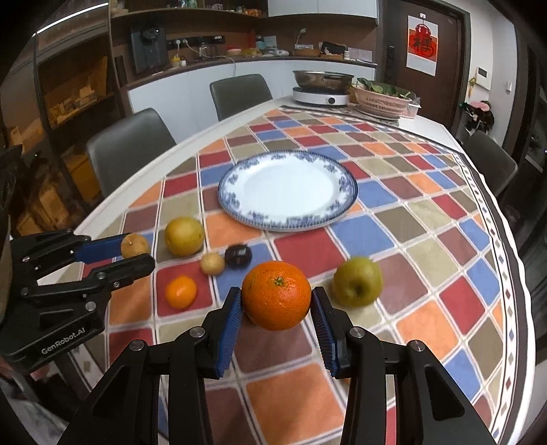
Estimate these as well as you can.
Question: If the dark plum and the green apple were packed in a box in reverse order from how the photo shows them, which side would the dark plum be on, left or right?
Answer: right

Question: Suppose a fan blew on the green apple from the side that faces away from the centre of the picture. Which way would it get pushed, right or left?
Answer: left

